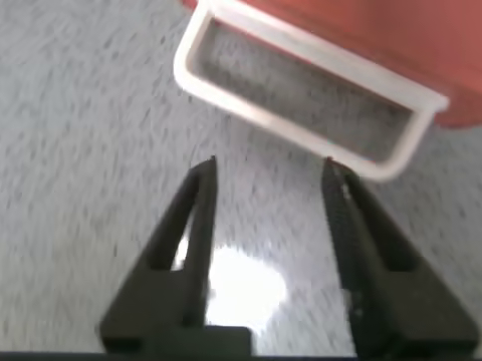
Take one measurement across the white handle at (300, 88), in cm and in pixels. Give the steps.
Physical span: about 14.8 cm
Endpoints: (184, 34), (418, 143)
Span in pixels = sqrt((418 - 184)^2 + (143 - 34)^2) = 258 px
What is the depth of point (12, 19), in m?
0.249
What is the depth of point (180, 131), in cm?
24.1
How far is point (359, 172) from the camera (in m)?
0.187
